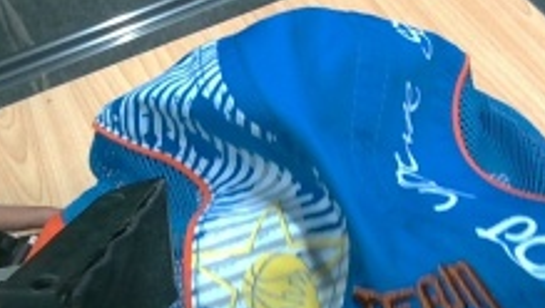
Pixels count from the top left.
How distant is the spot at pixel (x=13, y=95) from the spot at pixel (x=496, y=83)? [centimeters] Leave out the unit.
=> 116.1
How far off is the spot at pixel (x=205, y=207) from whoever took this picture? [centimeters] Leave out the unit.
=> 13.5
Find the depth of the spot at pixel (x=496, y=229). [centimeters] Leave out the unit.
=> 12.0
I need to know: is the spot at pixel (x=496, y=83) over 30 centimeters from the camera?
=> yes
